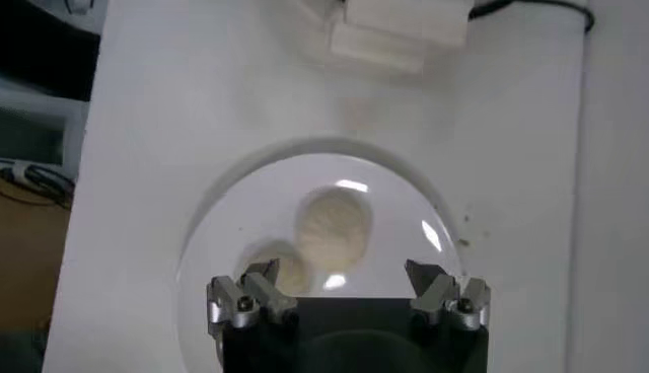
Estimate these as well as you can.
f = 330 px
> I need to know if point (290, 349) is closer than 20 cm to the camera.
yes
> Please compute the straight-line distance between the plate located at (213, 243) and point (366, 122). Use cm.
22
> Point (628, 18) and point (513, 221): distance in cm?
28
> What distance separates point (366, 122) from the camera in cm?
39
> Find the depth of the plate located at (213, 243). Use cm.
34
> Let me know the depth of point (387, 66). Use cm.
35
> What is the true 3D distance from point (387, 66) to point (152, 124) in cm?
26
